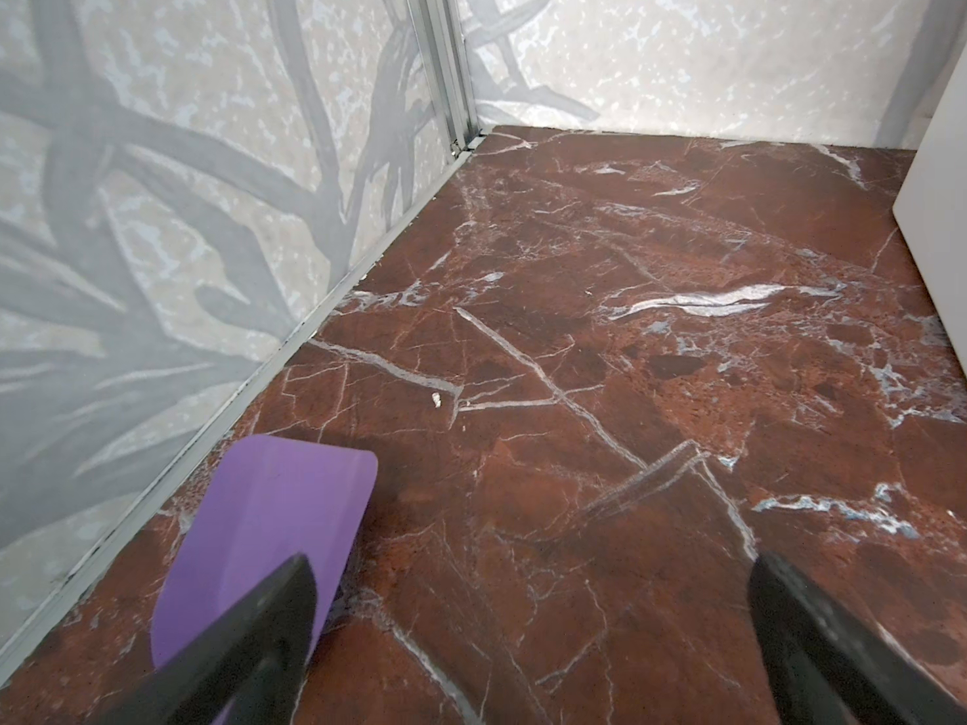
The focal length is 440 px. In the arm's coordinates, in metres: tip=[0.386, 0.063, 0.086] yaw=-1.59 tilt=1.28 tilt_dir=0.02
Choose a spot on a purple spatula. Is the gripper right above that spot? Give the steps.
Purple spatula: pixel (287, 493)
Where the gripper would land: (552, 671)
Offset right in the picture ≈ -0.102 m
Offset up in the picture ≈ 0.053 m
Picture right, in the arm's axes = (cos(yaw), sin(yaw)) = (cos(-1.59), sin(-1.59)) = (-0.019, -1.000)
Picture up, in the arm's axes = (-sin(yaw), cos(yaw)) = (1.000, -0.019)
Move = offset right · picture right + offset up · picture up = -0.102 · (-0.019, -1.000) + 0.053 · (1.000, -0.019) = (0.055, 0.101) m
Goal = tip + move = (0.386, 0.063) + (0.055, 0.101) = (0.441, 0.164) m
Distance to move = √(0.055² + 0.101²) = 0.115 m
Lined up (within 0.02 m)? 0.115 ≥ 0.02, so no
